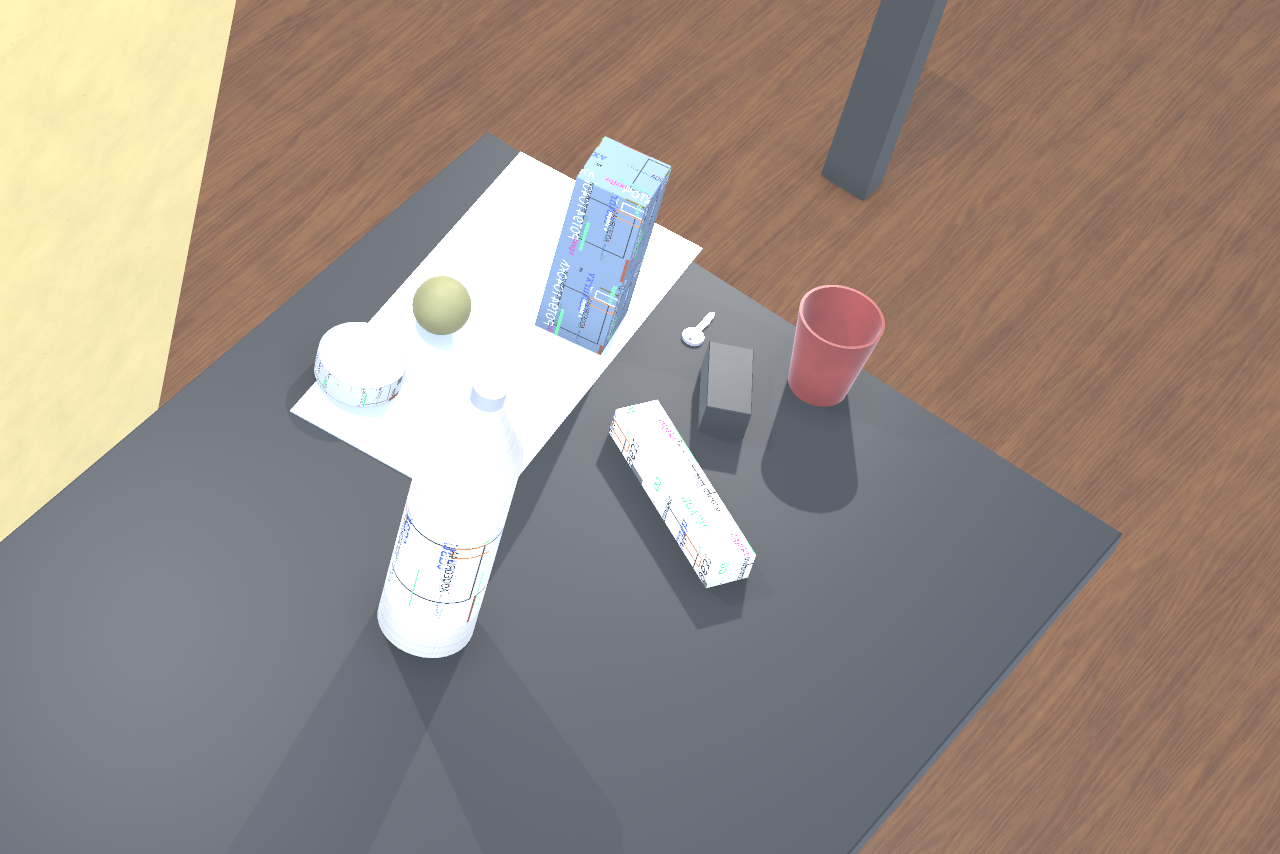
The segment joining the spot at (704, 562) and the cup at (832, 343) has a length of 1 foot.
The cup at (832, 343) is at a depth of 12 feet.
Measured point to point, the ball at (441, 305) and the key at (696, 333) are 1 foot apart.
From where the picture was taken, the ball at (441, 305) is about 12 feet away.
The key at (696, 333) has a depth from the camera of 13 feet.
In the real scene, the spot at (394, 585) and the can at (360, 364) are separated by 1 foot, point to point.
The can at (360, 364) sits 12 feet from the camera.
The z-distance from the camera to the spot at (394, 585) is 12 feet.
